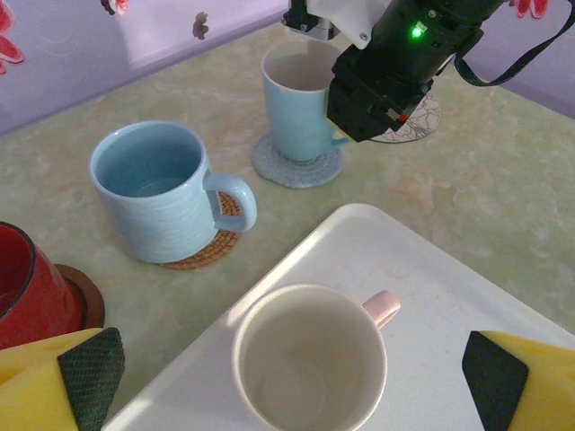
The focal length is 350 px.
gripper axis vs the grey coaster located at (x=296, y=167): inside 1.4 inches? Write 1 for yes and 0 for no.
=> 0
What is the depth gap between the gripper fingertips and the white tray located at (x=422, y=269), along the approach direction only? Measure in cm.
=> 20.2 centimeters
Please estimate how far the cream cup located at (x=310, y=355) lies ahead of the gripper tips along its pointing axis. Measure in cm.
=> 11.2 centimeters
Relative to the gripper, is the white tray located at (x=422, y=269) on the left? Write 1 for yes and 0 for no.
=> 0
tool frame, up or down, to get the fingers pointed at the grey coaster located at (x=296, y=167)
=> Down
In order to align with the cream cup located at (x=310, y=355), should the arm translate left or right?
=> Right
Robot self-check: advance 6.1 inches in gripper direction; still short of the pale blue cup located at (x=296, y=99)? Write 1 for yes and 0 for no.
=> 1
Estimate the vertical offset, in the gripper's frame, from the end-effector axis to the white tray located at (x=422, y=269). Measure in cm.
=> 13.7 centimeters down
